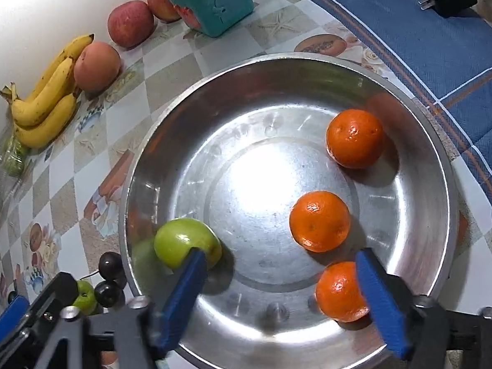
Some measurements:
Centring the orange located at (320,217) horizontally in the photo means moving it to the left.
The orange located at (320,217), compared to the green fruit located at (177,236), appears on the right side in the image.
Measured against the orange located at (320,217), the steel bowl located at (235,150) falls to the left in the image.
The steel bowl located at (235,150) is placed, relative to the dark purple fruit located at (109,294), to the right in this shot.
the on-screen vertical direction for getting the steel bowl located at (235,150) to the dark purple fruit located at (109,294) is down
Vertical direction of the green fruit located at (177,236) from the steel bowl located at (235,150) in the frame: down
